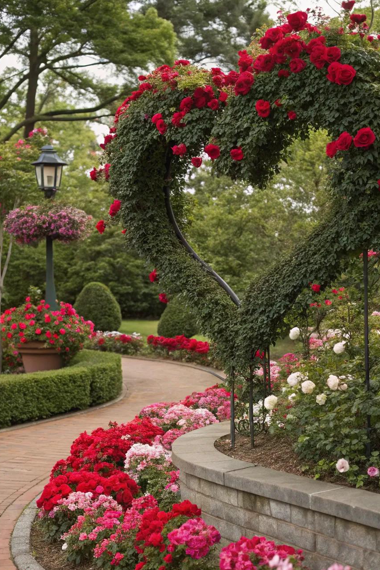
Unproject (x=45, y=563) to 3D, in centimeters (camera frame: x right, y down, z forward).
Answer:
(-94, 182, 425)

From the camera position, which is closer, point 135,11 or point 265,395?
point 265,395

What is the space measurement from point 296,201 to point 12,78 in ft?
38.7

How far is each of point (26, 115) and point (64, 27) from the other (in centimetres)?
367

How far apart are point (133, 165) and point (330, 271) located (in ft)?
5.78

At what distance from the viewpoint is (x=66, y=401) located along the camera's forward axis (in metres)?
9.22

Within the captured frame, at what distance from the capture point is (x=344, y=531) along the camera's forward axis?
300 cm

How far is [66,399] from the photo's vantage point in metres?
9.22

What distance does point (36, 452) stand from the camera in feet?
23.4

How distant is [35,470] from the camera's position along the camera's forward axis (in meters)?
6.44

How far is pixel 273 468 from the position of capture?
12.6ft

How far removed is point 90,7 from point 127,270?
8.94 metres

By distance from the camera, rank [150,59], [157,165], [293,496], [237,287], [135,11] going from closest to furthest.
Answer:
1. [293,496]
2. [157,165]
3. [237,287]
4. [150,59]
5. [135,11]

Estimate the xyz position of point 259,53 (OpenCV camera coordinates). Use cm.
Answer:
(44, -148, 413)

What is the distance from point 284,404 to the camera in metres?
4.62

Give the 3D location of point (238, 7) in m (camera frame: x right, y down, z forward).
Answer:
(1.79, -10.25, 23.81)

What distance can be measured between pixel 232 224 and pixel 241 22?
11.2m

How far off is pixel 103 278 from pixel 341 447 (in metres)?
19.8

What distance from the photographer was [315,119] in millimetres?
3796

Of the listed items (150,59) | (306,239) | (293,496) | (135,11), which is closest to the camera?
(293,496)

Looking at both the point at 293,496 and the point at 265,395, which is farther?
the point at 265,395

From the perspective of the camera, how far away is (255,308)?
165 inches

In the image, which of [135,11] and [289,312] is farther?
[135,11]
